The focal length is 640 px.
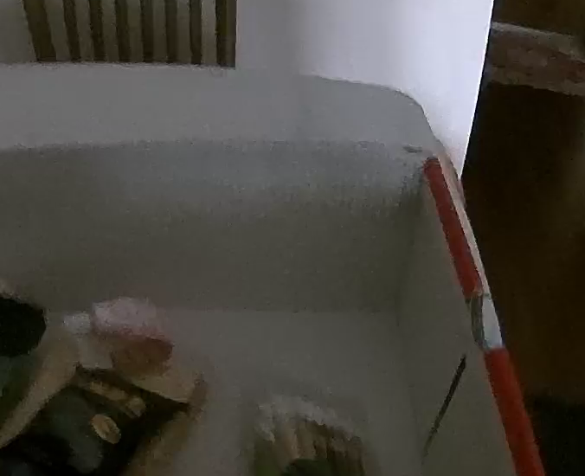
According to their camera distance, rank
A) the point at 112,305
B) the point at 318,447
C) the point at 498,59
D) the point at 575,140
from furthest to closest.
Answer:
1. the point at 498,59
2. the point at 575,140
3. the point at 112,305
4. the point at 318,447

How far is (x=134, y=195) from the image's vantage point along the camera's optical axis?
12.36 inches

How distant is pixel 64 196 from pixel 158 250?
5.8 centimetres

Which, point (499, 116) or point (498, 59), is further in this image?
point (498, 59)

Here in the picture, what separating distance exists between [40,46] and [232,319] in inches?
43.68

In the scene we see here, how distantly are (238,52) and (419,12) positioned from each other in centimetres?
38.9

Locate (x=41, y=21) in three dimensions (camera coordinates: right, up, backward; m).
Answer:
(-0.496, 0.464, -1.212)

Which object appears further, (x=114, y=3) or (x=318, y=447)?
(x=114, y=3)

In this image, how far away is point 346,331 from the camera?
359mm

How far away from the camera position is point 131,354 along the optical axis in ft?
0.96

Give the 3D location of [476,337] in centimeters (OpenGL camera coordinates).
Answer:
(7.0, -3.5, -23.4)

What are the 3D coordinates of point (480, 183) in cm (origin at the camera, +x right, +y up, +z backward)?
(56.3, 16.9, -186.3)

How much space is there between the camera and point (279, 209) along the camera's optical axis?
32.5cm

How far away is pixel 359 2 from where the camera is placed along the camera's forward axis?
4.103 ft

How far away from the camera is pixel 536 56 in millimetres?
2618

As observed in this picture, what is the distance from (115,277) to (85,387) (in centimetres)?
9.8

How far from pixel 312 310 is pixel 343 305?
1.8 centimetres

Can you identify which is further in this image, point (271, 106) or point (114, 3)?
point (114, 3)

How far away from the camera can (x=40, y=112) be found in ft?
1.78

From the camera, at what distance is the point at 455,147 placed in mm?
1469

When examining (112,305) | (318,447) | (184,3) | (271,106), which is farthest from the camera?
(184,3)

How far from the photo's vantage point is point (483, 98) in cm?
229.7

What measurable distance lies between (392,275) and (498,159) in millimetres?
1755
